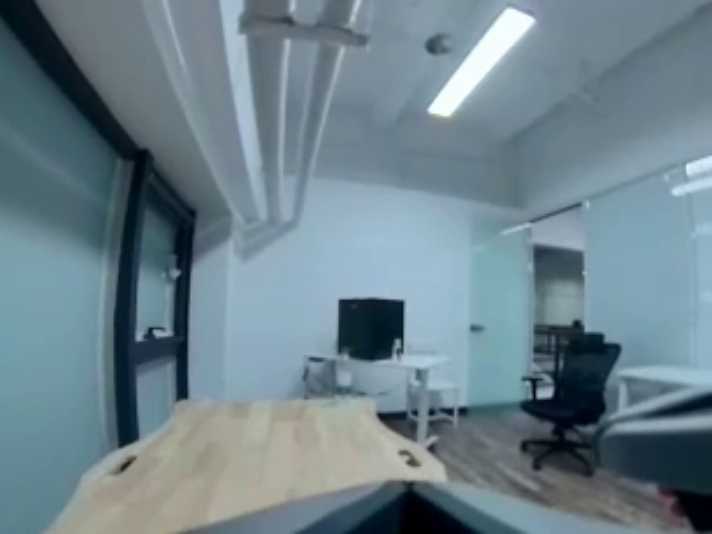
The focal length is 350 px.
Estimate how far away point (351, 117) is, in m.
3.639
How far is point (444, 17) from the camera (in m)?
2.286
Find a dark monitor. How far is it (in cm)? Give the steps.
Location: (369, 328)
Opposite edges: (337, 329), (402, 329)
Size in pixels = 402 - 337 = 65 px
Actual size: about 53.6 cm
Depth = focal length * actual size / size in pixels = 350 * 53.6 / 65 = 288.6 cm
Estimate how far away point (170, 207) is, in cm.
172.0
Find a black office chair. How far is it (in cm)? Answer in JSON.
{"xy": [580, 407], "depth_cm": 252.4}
